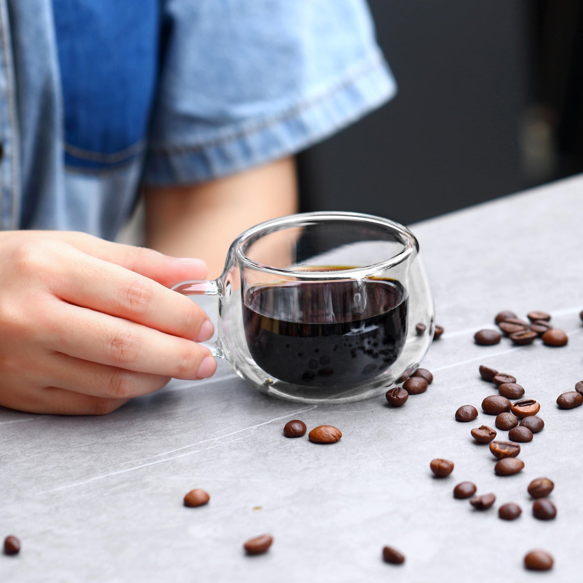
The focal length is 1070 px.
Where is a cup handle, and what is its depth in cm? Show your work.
Location: (203, 291)
Edge pixels: (196, 279), (221, 358)
Size in the image = sqrt((221 - 196)^2 + (358 - 279)^2) = 83 px
True size: about 3.3 cm
Depth = focal length * true size / size in the image = 1070 * 3.3 / 83 = 42.5 cm
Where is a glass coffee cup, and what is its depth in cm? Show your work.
Location: (322, 306)
Edge pixels: (174, 289), (433, 306)
Size in the image = sqrt((433 - 174)^2 + (306 - 289)^2) = 260 px
True size: about 10.2 cm
Depth = focal length * true size / size in the image = 1070 * 10.2 / 260 = 42.0 cm
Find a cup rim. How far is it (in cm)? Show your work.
Location: (327, 216)
Edge pixels: (232, 246), (418, 244)
Size in the image = sqrt((418 - 232)^2 + (246 - 244)^2) = 186 px
True size: about 7.4 cm
Depth = focal length * true size / size in the image = 1070 * 7.4 / 186 = 42.6 cm
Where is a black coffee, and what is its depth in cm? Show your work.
Location: (325, 329)
Edge pixels: (245, 332), (406, 326)
Size in the image = sqrt((406 - 245)^2 + (332 - 326)^2) = 161 px
True size: about 6.2 cm
Depth = focal length * true size / size in the image = 1070 * 6.2 / 161 = 41.2 cm
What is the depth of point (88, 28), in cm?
58.5
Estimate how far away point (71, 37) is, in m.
0.584
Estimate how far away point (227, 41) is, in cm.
65.3
